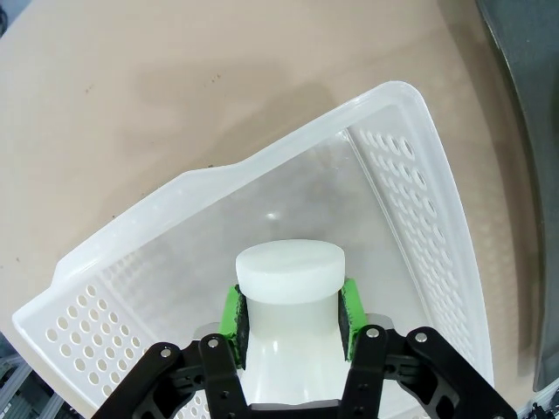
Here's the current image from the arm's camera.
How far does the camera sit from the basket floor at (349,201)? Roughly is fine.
173mm
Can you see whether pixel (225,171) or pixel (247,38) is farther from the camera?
pixel (247,38)
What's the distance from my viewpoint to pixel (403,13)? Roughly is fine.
140mm
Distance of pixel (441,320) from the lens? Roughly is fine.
189mm
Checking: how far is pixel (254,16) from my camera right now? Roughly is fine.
136mm
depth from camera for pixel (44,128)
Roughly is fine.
141mm
